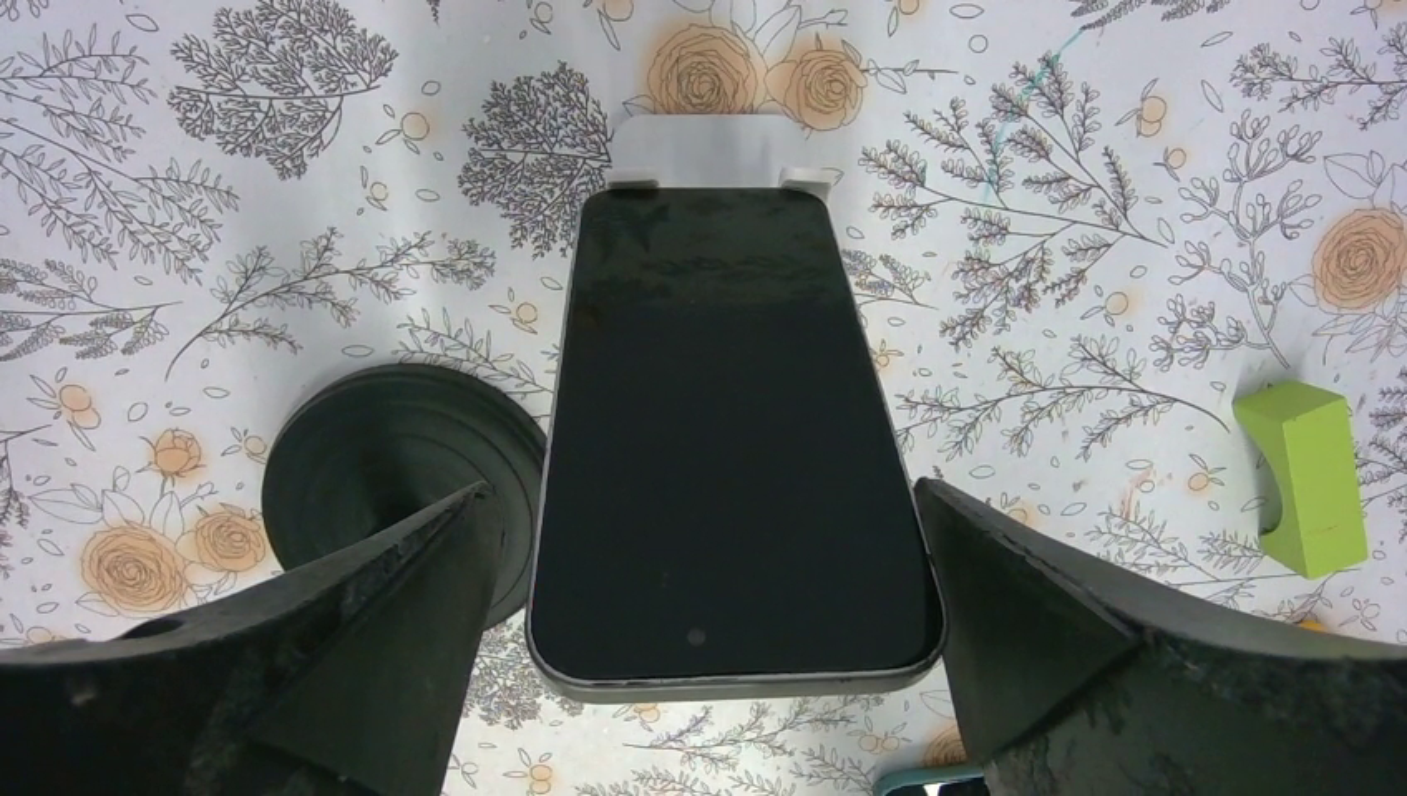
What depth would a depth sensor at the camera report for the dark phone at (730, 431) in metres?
0.144 metres
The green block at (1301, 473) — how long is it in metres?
0.081 metres
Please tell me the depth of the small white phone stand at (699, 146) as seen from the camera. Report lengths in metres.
0.246 metres
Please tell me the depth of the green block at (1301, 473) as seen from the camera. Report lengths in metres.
0.272 metres
